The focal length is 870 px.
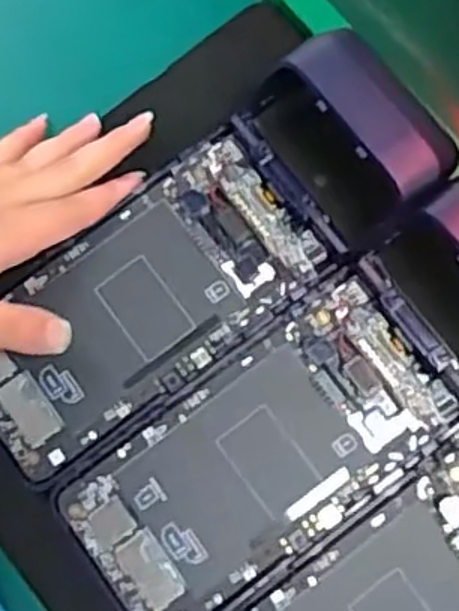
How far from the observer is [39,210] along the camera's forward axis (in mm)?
358

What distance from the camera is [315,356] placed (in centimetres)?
36.9

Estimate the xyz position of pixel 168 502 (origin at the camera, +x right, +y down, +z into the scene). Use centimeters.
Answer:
(-2.5, 7.9, 35.9)

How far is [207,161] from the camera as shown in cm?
38.0

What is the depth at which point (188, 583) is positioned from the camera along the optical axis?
1.164 ft

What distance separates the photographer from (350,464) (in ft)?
1.19

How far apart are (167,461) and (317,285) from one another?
96 millimetres

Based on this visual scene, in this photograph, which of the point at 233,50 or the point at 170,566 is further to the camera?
the point at 233,50

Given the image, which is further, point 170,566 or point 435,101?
point 435,101

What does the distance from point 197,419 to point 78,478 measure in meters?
0.05

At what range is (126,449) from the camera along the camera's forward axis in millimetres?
361

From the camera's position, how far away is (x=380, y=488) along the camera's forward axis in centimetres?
36.2

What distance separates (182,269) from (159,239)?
1.6 cm

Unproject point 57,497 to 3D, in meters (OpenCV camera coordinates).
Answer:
(-0.070, 0.077, 0.358)

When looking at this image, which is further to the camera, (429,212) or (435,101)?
(435,101)

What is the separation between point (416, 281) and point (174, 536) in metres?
0.15

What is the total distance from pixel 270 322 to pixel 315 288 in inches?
0.95

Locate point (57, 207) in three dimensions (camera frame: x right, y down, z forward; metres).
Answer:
(-0.072, -0.041, 0.363)

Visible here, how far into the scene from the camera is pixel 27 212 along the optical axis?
35.5cm

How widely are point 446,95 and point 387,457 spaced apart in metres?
0.17

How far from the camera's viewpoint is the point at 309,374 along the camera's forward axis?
368mm
